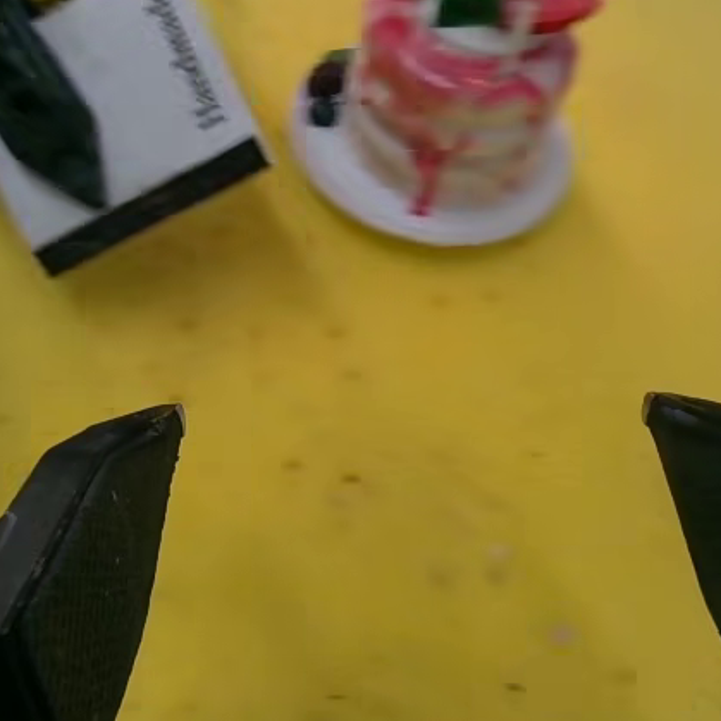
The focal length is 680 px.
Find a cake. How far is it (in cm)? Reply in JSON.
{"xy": [451, 86], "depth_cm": 22.8}
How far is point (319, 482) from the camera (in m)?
0.225
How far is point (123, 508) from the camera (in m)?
0.079
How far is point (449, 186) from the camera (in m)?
0.262
